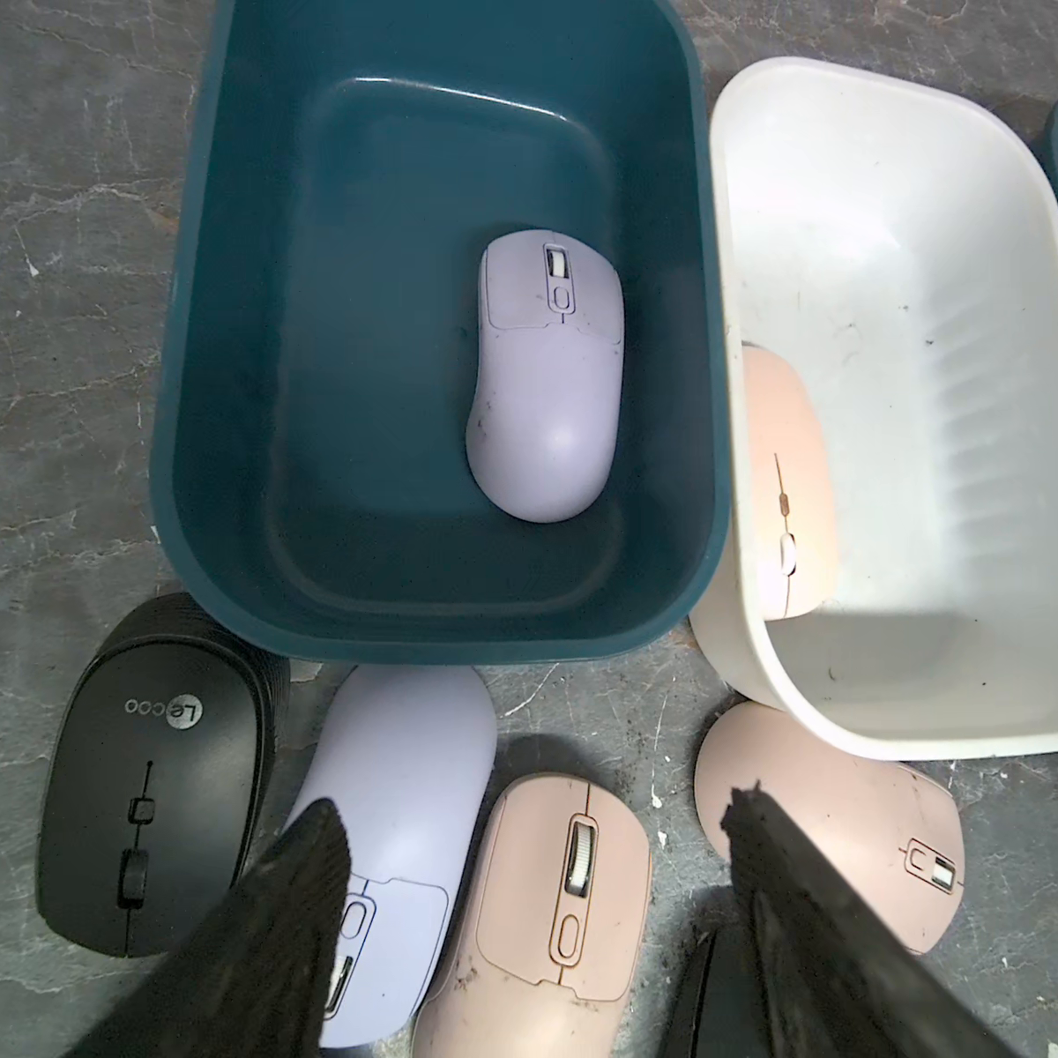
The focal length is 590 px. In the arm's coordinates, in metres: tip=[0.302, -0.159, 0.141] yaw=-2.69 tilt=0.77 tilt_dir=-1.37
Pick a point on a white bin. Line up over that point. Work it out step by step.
White bin: pixel (891, 236)
Going straight down, the gripper lands at: (466, 761)
Error right in the picture ≈ 0.206 m
Error up in the picture ≈ 0.223 m
Picture right, in the arm's axes = (cos(yaw), sin(yaw)) = (cos(-2.69), sin(-2.69)) = (-0.900, -0.436)
Picture up, in the arm's axes = (-sin(yaw), cos(yaw)) = (0.436, -0.900)
Move = error right × picture right + error up × picture up = 0.206 × (-0.900, -0.436) + 0.223 × (0.436, -0.900) = (-0.088, -0.291) m
Target = tip + move = (0.302, -0.159) + (-0.088, -0.291) = (0.214, -0.450) m
Distance to move = √((-0.088)² + (-0.291)²) = 0.304 m
Lined up before moving (within 0.02 m)? 0.304 ≥ 0.02, so no
